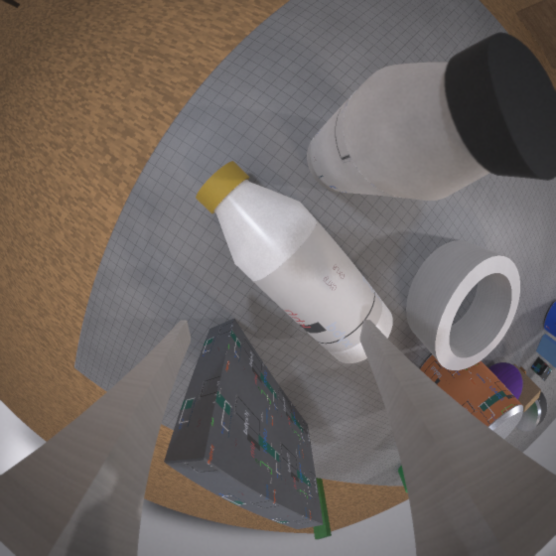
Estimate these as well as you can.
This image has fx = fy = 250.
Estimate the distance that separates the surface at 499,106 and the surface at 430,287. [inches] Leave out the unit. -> 6
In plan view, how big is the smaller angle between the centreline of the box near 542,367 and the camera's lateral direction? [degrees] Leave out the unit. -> 28
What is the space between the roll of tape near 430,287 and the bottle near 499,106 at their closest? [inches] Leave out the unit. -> 3
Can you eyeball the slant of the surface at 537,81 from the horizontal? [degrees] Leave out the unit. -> 0
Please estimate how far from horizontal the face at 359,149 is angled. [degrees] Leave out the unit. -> 89
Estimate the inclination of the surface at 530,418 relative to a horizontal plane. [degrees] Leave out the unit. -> 89
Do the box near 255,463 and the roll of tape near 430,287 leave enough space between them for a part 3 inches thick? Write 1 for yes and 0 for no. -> 1
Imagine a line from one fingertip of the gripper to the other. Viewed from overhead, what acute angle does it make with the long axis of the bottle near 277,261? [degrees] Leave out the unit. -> 47
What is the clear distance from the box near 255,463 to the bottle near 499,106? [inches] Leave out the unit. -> 5
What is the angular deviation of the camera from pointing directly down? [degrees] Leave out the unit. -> 20
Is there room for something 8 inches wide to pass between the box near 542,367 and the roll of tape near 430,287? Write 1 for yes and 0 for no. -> 1
